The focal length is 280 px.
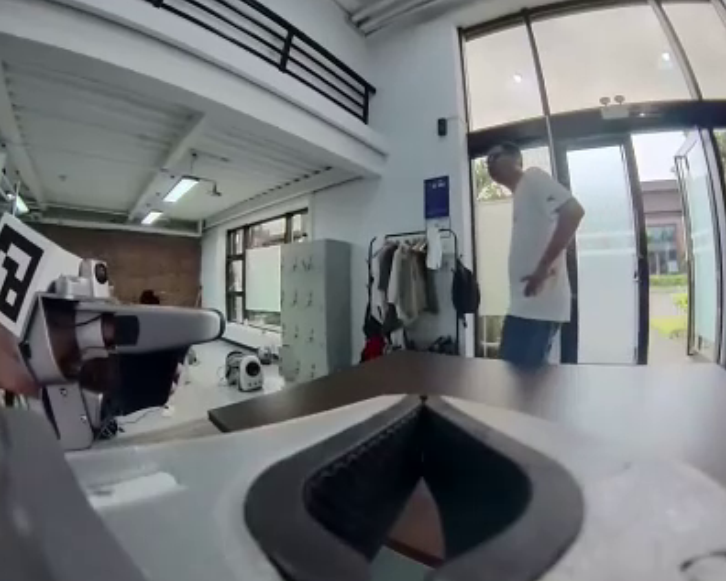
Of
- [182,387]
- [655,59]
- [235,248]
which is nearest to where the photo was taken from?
[655,59]

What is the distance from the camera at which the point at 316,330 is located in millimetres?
3326

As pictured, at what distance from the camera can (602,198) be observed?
74.41 inches

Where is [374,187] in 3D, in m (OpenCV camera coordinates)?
(0.114, -1.217, 3.185)

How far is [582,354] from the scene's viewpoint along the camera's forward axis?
2121 mm

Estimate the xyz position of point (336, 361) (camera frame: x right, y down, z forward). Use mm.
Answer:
(-327, 852, 3361)

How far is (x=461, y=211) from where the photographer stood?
8.296 feet

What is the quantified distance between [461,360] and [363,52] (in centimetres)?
414.4

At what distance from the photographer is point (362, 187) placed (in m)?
3.317

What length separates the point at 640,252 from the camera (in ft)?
5.505

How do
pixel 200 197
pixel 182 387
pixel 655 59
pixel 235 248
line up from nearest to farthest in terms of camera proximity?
pixel 655 59
pixel 182 387
pixel 200 197
pixel 235 248

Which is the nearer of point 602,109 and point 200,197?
point 602,109

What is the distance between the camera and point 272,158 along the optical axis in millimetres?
3218

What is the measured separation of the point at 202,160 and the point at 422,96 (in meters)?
2.779

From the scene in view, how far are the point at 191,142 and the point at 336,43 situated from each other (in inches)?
82.11

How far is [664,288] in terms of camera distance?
1.698m

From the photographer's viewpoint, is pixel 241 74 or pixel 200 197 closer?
pixel 241 74

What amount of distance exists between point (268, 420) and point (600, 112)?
3.313 metres

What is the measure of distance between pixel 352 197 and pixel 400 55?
2015mm

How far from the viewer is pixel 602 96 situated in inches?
67.51

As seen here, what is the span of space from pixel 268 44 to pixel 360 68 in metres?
1.477

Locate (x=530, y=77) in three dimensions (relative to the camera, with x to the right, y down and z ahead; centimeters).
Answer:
(174.4, -234.9, 216.0)

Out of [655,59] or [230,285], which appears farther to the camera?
[230,285]
